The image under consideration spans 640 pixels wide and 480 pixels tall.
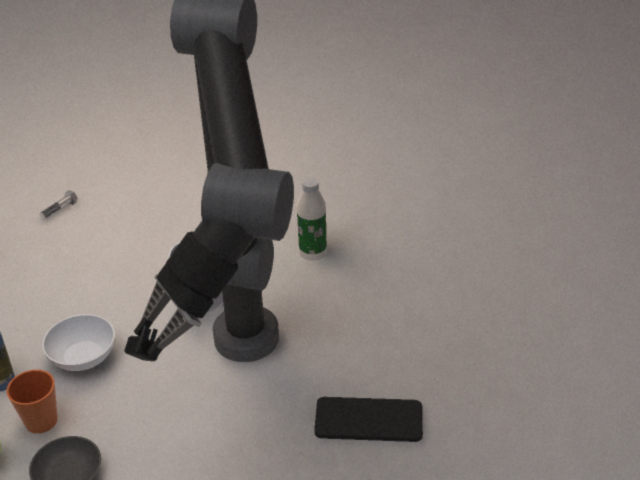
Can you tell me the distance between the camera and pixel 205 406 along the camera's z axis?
4.897 feet

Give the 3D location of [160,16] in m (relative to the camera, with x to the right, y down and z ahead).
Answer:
(-0.417, -0.585, 2.538)

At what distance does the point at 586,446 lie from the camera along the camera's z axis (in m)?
1.414

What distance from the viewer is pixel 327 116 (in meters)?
2.135

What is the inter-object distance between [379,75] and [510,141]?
15.38 inches

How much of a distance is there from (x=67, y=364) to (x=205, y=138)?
1.466 feet

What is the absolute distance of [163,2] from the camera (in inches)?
102.45

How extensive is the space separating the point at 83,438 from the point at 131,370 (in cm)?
16.1

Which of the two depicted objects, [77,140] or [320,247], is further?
[77,140]

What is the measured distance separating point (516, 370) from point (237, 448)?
0.456 m

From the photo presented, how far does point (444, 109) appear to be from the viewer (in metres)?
2.145

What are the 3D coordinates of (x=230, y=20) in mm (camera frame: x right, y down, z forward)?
(-111, -271, 1197)

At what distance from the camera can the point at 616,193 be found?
188.9 cm

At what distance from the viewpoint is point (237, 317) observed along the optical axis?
1527mm

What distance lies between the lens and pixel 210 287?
1132mm

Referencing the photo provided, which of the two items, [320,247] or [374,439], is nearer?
[374,439]

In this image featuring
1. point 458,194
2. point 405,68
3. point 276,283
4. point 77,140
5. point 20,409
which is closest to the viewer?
point 20,409
